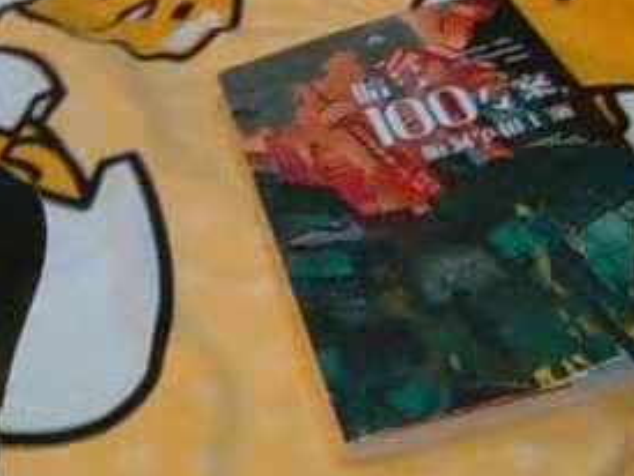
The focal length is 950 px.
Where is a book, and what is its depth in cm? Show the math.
Position in the image: (452, 192)
Edges: (287, 273), (633, 155)
Apparent size = √((633 - 287)² + (273 - 155)²) = 366 px
True size ≈ 13.6 cm
Depth = focal length × true size / apparent size = 950 × 13.6 / 366 = 35.3 cm
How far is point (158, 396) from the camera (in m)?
0.297
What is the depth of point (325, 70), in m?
0.411
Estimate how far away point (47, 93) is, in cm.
42.2
